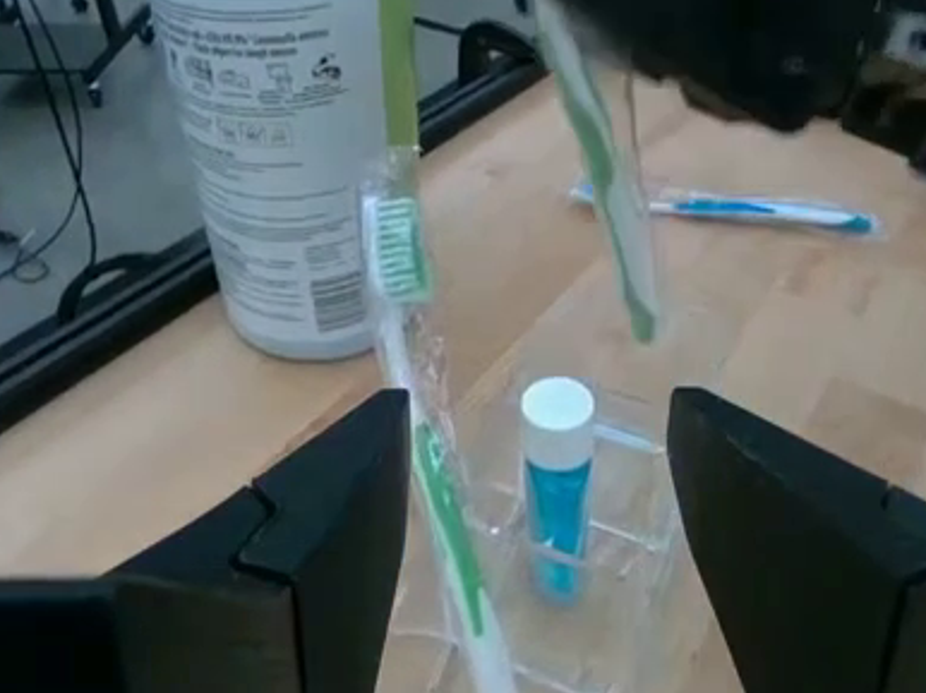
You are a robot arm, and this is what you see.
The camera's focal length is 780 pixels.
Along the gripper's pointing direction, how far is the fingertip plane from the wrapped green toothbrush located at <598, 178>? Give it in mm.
It's 106 millimetres.
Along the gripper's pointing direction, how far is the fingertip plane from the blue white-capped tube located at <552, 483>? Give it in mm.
It's 113 millimetres.
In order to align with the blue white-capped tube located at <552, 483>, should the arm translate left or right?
Hmm, right.
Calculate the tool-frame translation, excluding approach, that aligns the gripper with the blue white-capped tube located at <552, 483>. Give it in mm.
It's 17 millimetres to the right and 90 millimetres down.
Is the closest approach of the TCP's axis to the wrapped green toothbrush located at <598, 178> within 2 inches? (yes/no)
Yes.
